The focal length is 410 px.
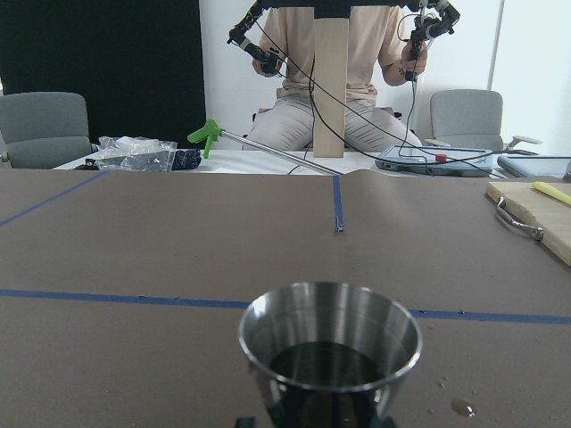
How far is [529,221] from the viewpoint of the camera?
0.47m

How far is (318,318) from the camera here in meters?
0.13

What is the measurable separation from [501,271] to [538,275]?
0.100 feet

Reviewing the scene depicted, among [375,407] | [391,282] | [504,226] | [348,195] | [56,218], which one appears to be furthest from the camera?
[348,195]

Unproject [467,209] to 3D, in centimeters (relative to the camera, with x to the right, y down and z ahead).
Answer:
(23.5, -0.9, 54.0)

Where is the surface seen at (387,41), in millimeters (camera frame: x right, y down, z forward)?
(398, -687, 1626)

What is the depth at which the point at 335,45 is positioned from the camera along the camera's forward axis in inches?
46.90

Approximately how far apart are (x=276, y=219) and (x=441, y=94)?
211.0 centimetres

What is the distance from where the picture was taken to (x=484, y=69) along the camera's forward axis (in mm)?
2403

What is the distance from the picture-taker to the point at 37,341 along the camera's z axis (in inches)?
11.48

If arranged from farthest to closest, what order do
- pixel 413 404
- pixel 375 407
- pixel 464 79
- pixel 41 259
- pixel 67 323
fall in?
1. pixel 464 79
2. pixel 41 259
3. pixel 67 323
4. pixel 413 404
5. pixel 375 407

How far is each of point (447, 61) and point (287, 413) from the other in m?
2.66

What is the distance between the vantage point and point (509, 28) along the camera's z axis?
2.32 meters

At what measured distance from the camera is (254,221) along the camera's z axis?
0.50 meters

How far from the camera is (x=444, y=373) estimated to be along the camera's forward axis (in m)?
0.26

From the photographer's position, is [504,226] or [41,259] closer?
[41,259]

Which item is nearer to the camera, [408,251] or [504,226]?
[408,251]

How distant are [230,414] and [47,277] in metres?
0.24

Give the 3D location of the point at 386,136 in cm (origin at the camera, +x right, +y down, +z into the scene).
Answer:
(36.0, -28.4, 148.3)

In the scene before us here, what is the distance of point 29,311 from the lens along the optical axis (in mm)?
326

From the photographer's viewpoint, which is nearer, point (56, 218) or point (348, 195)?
point (56, 218)

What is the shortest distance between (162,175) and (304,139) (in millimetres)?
968

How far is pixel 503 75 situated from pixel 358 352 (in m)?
2.74
